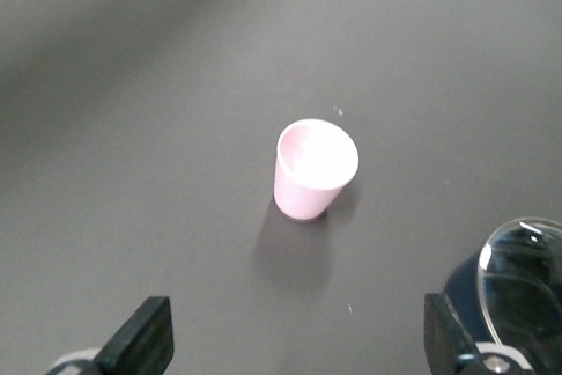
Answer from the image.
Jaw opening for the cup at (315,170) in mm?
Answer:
71 mm
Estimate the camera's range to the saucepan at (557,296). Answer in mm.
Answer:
376 mm
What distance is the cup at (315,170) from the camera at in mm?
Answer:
443 mm
